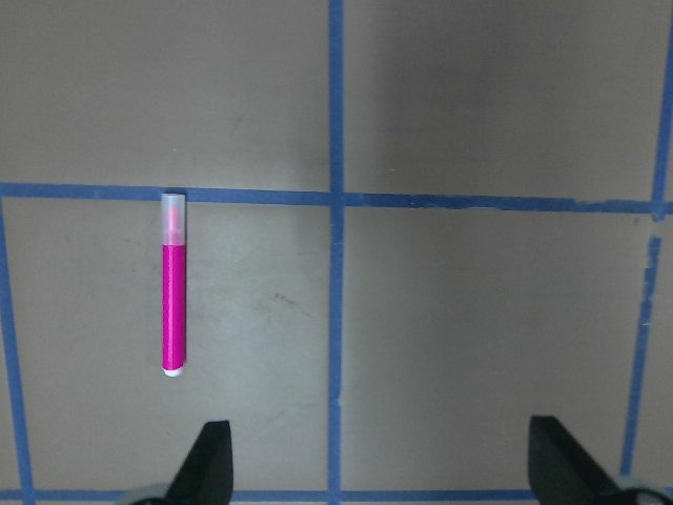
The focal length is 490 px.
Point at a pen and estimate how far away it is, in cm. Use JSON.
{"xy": [174, 299], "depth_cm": 35.7}
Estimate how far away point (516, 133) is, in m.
0.351
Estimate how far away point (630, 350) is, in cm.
38.6
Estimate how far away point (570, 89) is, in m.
0.347
